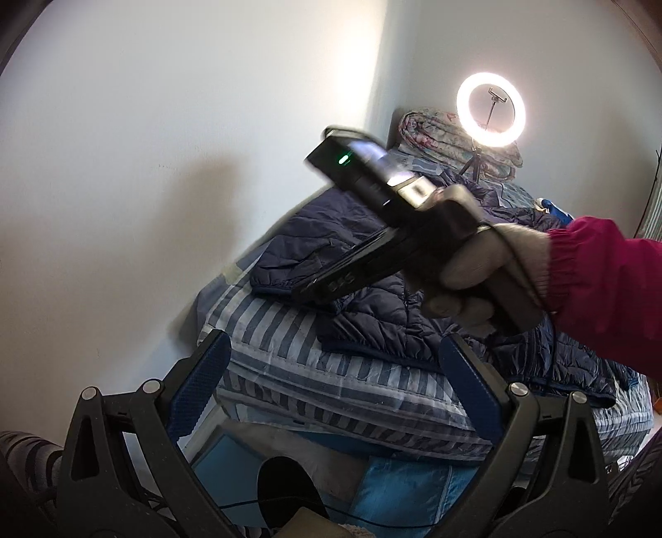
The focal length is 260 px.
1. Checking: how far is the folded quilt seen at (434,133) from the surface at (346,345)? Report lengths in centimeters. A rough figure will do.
Approx. 134 centimeters.
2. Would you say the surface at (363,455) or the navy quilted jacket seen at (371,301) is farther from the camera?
The surface at (363,455).
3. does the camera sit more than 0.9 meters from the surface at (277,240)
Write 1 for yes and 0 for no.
0
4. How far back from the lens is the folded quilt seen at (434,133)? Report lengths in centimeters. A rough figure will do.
Approx. 118 centimeters.
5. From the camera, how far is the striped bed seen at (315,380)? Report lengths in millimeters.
Approx. 236 millimeters.
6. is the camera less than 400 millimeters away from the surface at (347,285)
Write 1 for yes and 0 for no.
1
